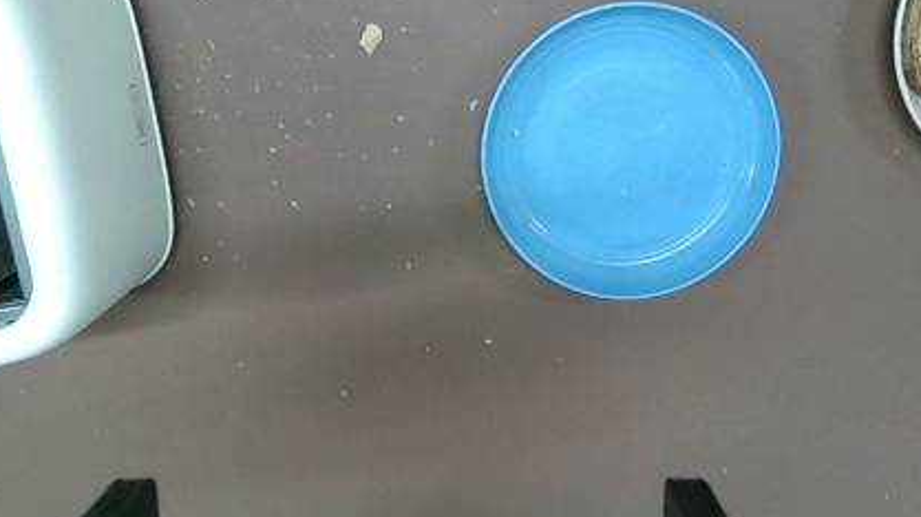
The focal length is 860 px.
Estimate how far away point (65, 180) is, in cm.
42.7
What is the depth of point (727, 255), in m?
0.582
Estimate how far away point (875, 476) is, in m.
0.636
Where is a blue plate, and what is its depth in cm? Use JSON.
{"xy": [630, 135], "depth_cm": 57.8}
